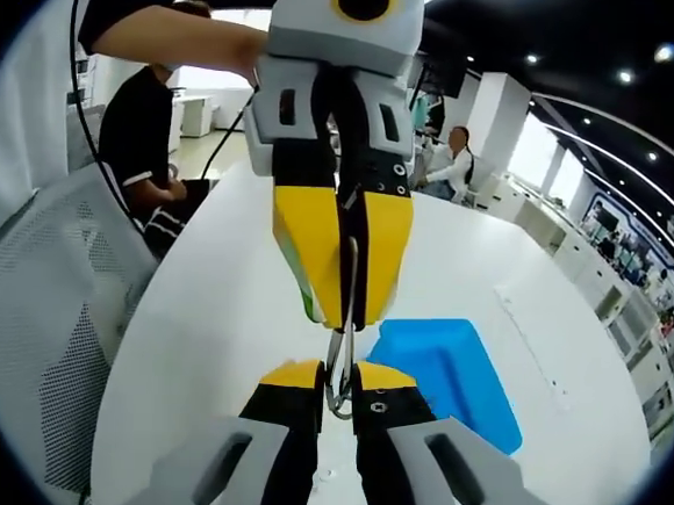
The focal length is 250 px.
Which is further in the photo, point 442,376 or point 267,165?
point 442,376

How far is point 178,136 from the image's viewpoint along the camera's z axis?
2.701 m

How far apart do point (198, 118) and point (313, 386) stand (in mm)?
4315

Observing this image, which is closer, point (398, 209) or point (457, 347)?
point (398, 209)

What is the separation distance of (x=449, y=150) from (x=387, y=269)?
2376mm

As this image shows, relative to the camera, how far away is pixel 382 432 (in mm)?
55

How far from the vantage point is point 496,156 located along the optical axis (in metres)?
3.384

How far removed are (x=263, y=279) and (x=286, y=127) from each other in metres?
0.244

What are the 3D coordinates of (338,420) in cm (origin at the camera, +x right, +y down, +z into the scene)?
(0.1, 15.0, 18.3)

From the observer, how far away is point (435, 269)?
42.3 centimetres

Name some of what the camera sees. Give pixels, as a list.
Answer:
- tweezers [349, 341]

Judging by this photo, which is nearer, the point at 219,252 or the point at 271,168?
the point at 271,168

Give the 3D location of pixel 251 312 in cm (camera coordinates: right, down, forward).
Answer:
(-9.5, 6.7, 25.6)

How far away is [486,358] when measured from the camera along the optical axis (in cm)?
21.2

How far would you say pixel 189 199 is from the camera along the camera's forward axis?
2.666ft

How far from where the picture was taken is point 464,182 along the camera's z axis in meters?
2.072

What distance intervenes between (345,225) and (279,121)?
0.050m

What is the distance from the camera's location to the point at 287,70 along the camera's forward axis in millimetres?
94
